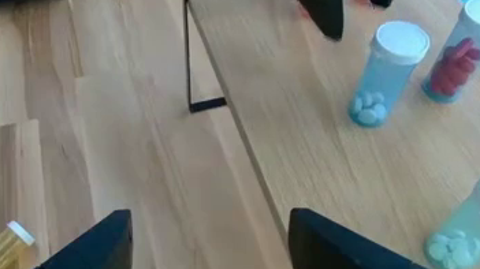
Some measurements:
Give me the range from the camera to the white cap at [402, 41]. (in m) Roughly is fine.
0.23 metres.

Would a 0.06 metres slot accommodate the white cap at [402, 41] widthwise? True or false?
True.

